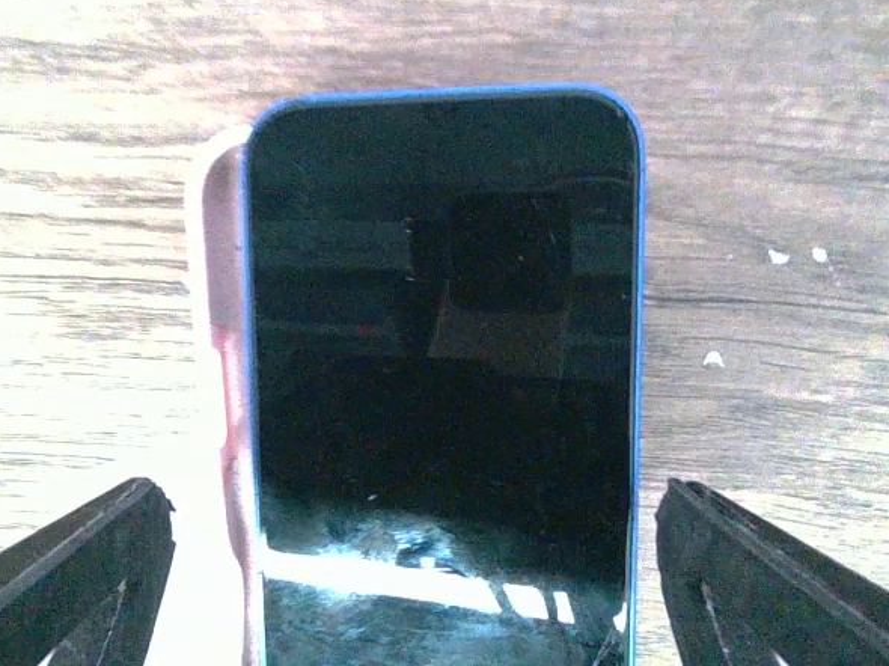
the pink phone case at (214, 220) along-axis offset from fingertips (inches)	2
